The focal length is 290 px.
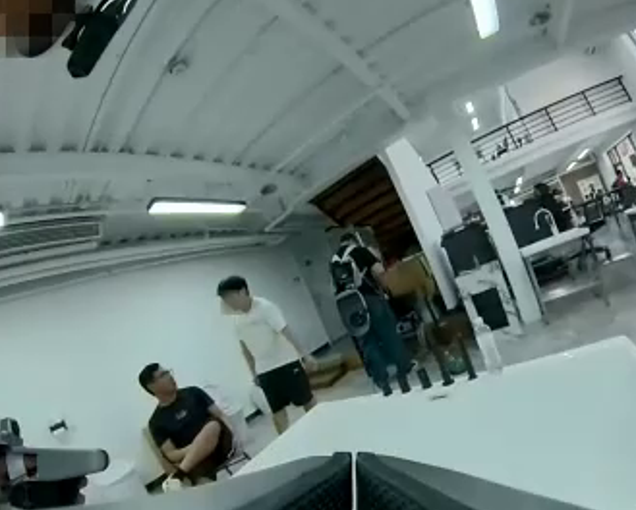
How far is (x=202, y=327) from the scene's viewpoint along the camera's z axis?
145.87 inches

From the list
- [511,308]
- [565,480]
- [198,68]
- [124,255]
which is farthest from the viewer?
[124,255]

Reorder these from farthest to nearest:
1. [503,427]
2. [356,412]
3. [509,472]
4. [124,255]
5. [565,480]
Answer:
[124,255] > [356,412] > [503,427] > [509,472] > [565,480]

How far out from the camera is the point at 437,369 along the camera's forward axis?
2627 millimetres

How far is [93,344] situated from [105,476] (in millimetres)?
1409

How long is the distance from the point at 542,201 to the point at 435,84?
67.89 inches

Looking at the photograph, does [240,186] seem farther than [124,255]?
Yes

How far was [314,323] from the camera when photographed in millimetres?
5339

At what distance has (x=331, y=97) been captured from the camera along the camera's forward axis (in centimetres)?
265.3

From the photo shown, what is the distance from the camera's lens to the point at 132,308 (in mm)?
3147

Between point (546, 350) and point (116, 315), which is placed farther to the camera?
point (116, 315)

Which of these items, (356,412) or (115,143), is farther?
(115,143)

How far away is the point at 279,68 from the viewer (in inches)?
82.83

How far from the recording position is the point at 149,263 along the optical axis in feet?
11.338

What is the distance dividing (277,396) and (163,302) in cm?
211.4

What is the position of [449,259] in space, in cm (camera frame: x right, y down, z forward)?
(162.7, 2.5, 339.6)

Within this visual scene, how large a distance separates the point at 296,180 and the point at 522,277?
3020 mm

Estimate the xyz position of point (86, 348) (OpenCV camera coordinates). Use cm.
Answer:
(-249.5, 88.1, 259.2)

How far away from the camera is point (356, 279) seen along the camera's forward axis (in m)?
2.767

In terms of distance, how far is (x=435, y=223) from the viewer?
4.127 m

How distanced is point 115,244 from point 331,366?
129.26 inches

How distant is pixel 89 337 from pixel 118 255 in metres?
0.930

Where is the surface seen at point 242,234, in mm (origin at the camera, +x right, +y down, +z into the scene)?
(-1135, -318, 4408)
